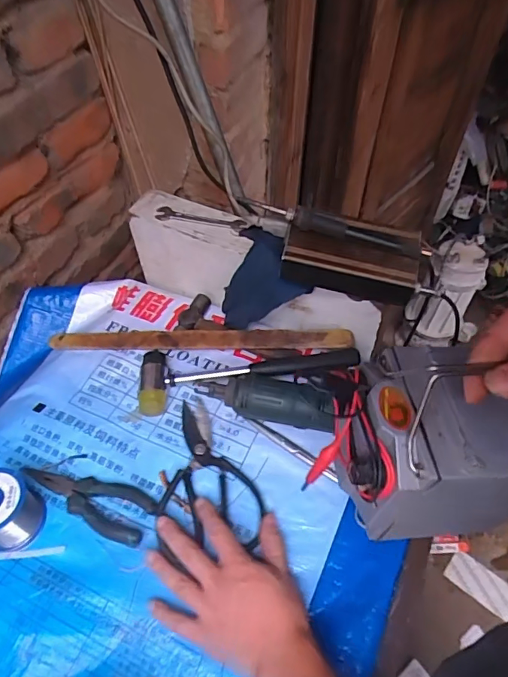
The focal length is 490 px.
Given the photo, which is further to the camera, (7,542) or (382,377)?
(7,542)

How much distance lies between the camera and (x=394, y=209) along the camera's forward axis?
4.152ft

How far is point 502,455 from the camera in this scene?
12.24 inches

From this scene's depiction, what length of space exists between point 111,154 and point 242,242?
0.34m

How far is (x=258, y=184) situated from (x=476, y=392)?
75.5cm

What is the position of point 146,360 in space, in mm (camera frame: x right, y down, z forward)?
(-133, 27, 602)

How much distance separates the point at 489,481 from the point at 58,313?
605mm

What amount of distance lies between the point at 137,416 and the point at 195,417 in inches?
2.84

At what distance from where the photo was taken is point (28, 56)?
2.020 feet

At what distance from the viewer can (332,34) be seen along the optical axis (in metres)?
0.69

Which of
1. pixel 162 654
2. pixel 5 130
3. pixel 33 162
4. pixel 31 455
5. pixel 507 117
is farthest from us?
pixel 507 117

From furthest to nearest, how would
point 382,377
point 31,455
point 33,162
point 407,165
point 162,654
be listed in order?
point 407,165 → point 33,162 → point 31,455 → point 162,654 → point 382,377

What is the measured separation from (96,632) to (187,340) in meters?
0.33

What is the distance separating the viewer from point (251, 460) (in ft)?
1.80

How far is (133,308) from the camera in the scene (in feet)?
2.23

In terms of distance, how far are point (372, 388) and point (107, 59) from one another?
2.175 feet

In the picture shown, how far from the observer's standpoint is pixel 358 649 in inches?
16.97

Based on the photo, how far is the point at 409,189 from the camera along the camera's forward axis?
1.24 meters

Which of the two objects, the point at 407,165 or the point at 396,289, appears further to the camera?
the point at 407,165

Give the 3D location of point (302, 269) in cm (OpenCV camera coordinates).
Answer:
(5.2, -7.5, 52.6)

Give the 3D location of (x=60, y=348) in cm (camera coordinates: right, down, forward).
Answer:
(-26.1, 1.4, 65.8)

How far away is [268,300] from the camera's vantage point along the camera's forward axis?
59.4 centimetres
